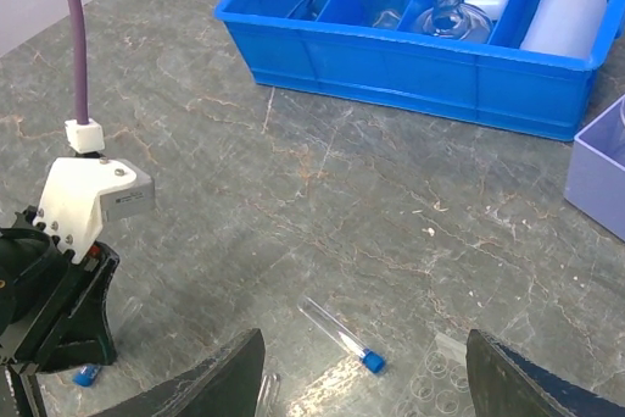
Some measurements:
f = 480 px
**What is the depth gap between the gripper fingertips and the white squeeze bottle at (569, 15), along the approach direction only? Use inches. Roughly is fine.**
13 in

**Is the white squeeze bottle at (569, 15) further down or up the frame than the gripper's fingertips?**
up

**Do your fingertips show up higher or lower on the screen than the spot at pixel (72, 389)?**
higher

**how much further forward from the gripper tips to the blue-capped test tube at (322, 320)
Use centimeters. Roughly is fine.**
14 cm

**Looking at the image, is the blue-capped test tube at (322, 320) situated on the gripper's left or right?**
left

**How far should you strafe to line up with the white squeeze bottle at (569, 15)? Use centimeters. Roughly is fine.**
right by 17 cm

